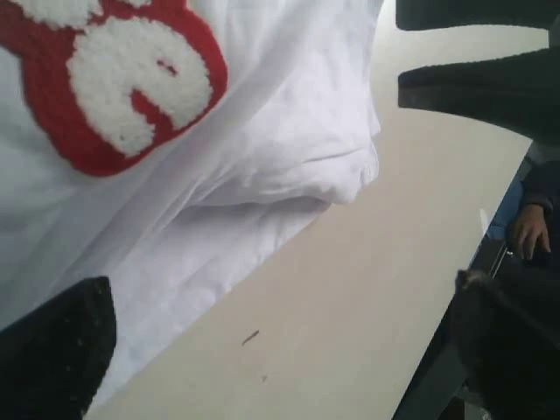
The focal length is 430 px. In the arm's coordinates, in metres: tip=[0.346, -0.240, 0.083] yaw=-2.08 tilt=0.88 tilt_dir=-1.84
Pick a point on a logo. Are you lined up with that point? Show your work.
Logo: at (114, 78)
Going straight down, the gripper lands at: (137, 251)
Gap right in the image ≈ -0.015 m
Gap up in the image ≈ 0.063 m
Image right, in the arm's axes = (cos(yaw), sin(yaw)) = (cos(-2.08), sin(-2.08)) = (-0.487, -0.873)
Image up, in the arm's axes = (-sin(yaw), cos(yaw)) = (0.873, -0.487)
Move = gap right × image right + gap up × image up = -0.015 × (-0.487, -0.873) + 0.063 × (0.873, -0.487) = (0.062, -0.018) m
New position = tip + move = (0.346, -0.240) + (0.062, -0.018) = (0.408, -0.258) m
Length of the move = √(0.062² + (-0.018)²) = 0.065 m
Lined up (within 0.02 m)? 0.065 ≥ 0.02, so no
